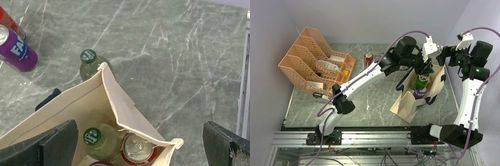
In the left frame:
(1) How far does the arm still need to advance before the fingertips are even with the purple can at pixel [10, 48]?
Solution: 10.9 inches.
(2) Where does the purple can at pixel [10, 48] sit, left or right, with respect to the gripper?
Solution: Left.
